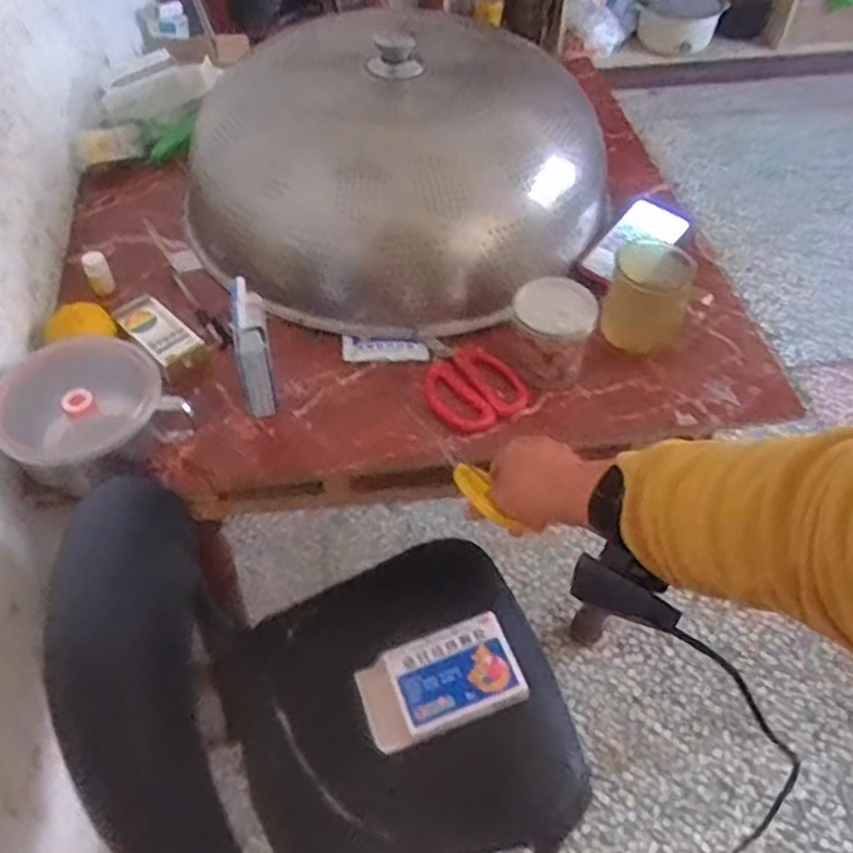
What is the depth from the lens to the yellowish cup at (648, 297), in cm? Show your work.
Edges: (663, 242), (632, 354)
Physical size parallel to the image plane: about 12.6 cm
Apparent size = sqrt((663 - 632)^2 + (354 - 242)^2) = 116 px
Focal length: about 790 px
Distance = focal length * physical size / apparent size = 790 * 12.6 / 116 = 85.8 cm
